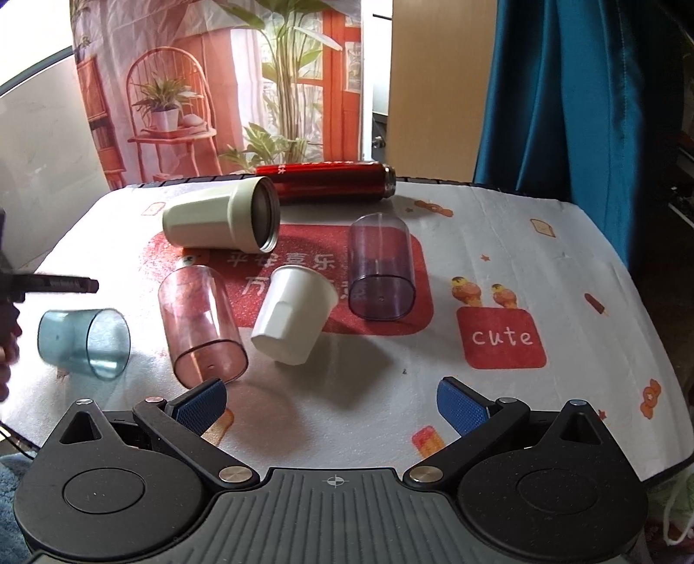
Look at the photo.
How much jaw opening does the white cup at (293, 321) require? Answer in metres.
The white cup at (293, 321): about 0.054m.
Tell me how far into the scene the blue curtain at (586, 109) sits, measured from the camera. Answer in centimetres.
It's 34.1cm away.
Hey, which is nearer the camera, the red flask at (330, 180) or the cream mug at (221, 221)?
The nearer one is the cream mug.
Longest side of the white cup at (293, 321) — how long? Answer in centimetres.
Approximately 8.0cm.
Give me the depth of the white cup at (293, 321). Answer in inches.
9.6in from the camera.
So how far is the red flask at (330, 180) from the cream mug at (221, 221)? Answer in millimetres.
About 184mm.
